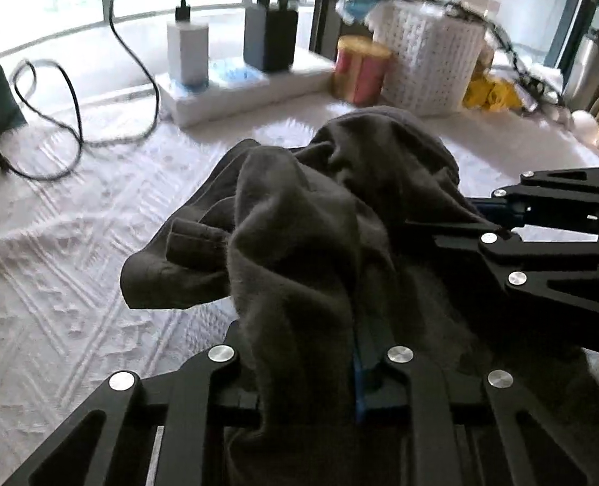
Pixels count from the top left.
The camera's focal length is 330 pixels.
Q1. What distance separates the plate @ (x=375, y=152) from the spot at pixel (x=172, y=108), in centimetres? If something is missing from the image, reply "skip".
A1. skip

Q2. The gold lid @ (x=364, y=46) — depth, in centimetres? If something is missing from the image, reply "skip".
A2. Approximately 28.8 cm.

Q3. Looking at this photo, is the spot at pixel (x=81, y=22) or the spot at pixel (x=290, y=45) farther from where the picture was taken?
A3. The spot at pixel (x=81, y=22), by depth.

Q4. How far away does the spot at pixel (x=448, y=53) sit from the point where this was shot, in centimetres?
A4. It's roughly 26.3 cm from the lens.

